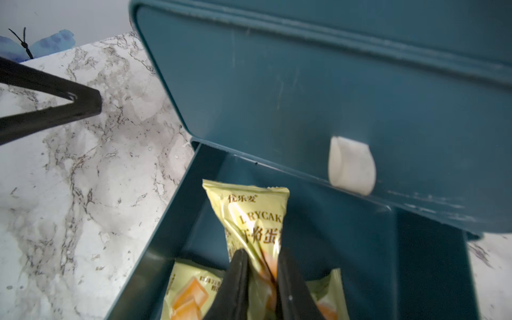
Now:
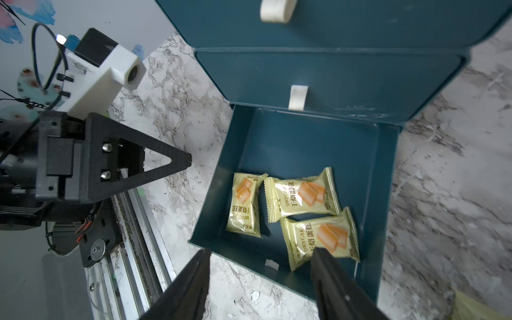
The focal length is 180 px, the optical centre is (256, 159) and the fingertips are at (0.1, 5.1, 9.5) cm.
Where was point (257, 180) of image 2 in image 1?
[218, 288]
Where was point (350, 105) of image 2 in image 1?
[422, 192]
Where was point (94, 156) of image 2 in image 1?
out of view
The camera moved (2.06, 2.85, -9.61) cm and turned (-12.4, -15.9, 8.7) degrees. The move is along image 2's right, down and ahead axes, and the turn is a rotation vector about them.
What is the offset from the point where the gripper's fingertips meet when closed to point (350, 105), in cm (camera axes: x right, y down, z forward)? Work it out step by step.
In image 1: (422, 192)
Lens distortion: small
Corrected for the turn = (422, 192) rotated by (12.4, 15.9, -8.7) degrees = (551, 117)
Parallax in x = 551 - 350 = 201 px
Pixels from centre = 551 - 256 = 295 px
Depth = (focal length · move right - pixels from centre · move ahead) / parallax = (180 · 2.06 - 295 · (-9.61)) / 201 = (370.8 - (-2834.95)) / 201 = 3205.75 / 201 = 15.9 cm
Right of the camera ≈ 8.3 cm
Down from the camera ≈ -4.5 cm
Offset = (right, down, depth) - fingertips = (8.3, -4.5, 15.9) - (0.1, 5.1, 9.5) = (8.2, -9.6, 6.4) cm
Would closing now pinch that exact spot? no
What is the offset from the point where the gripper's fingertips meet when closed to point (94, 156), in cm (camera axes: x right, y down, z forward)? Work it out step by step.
In image 1: out of view, so can't triangulate
Estimated depth ≈ 13.1 cm
Right of the camera = (x - centre x) · depth / focal length = (94 - 256) · 13.1 / 180 = -11.8 cm
Down from the camera = (y - centre y) · depth / focal length = (156 - 159) · 13.1 / 180 = -0.2 cm
Offset = (right, down, depth) - fingertips = (-11.8, -0.2, 13.1) - (0.1, 5.1, 9.5) = (-11.9, -5.3, 3.6) cm
Would closing now pinch that exact spot? no
